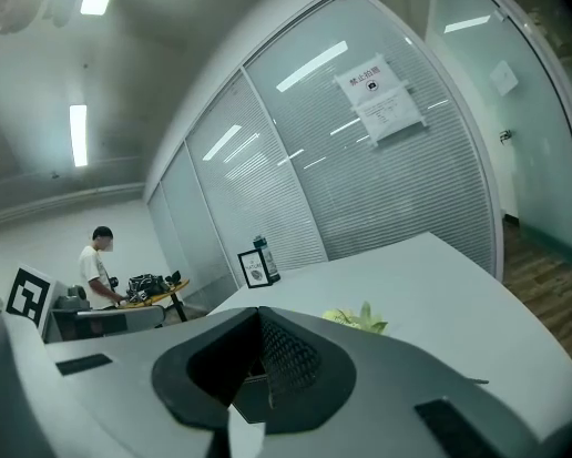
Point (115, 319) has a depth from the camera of 11.6 cm.
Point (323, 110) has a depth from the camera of 94.0 cm.
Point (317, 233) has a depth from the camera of 117.3 cm.
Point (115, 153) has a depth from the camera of 206.3 cm.
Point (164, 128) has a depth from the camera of 186.8 cm.
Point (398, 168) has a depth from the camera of 84.3 cm.
